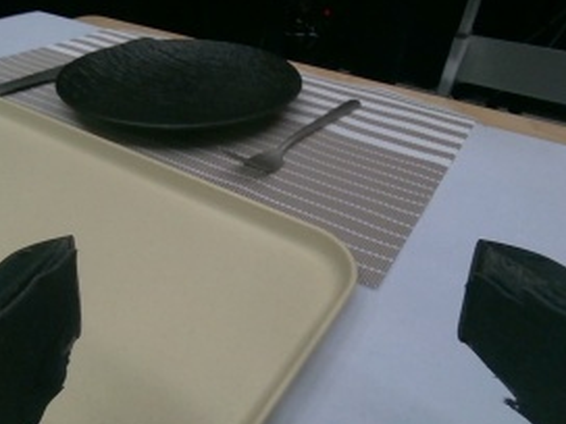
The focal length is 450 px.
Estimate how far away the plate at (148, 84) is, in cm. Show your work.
Physical size: about 20.2 cm
Edges: (57, 84), (300, 84)
Size in the image = 300 - 57 = 243 px
Depth = focal length * physical size / size in the image = 450 * 20.2 / 243 = 37.4 cm
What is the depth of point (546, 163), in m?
0.334
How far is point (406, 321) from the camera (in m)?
0.211
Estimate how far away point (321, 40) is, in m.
1.899
